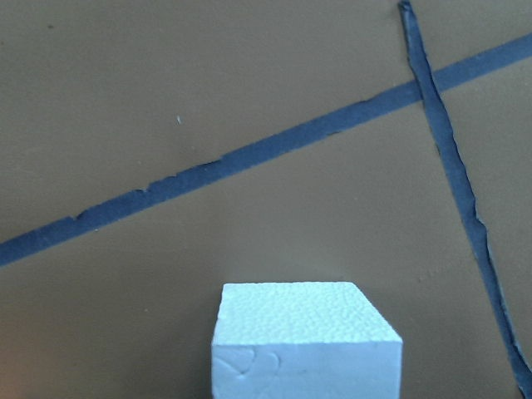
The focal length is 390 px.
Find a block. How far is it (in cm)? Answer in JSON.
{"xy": [291, 340], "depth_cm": 12.0}
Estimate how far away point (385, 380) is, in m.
0.120
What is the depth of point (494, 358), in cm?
18.5
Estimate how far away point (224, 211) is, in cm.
17.2
